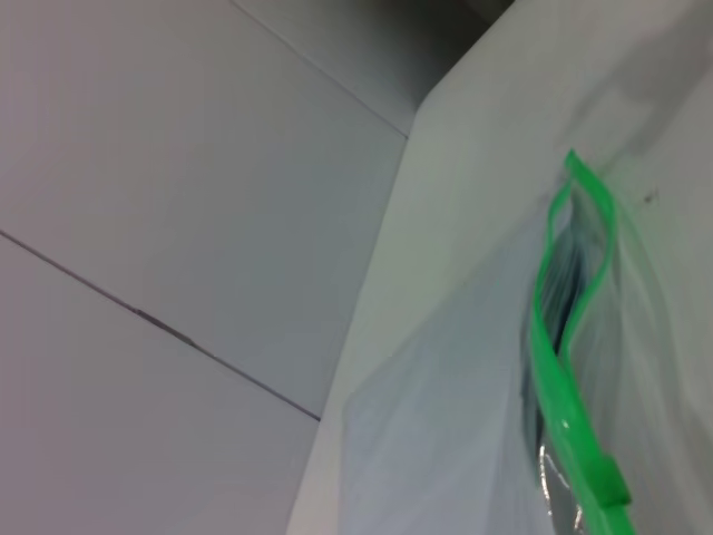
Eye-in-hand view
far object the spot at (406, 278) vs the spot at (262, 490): spot at (406, 278)
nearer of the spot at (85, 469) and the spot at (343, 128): spot at (85, 469)
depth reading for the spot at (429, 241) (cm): 56.2
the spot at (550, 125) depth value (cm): 47.6
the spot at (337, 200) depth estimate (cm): 68.1
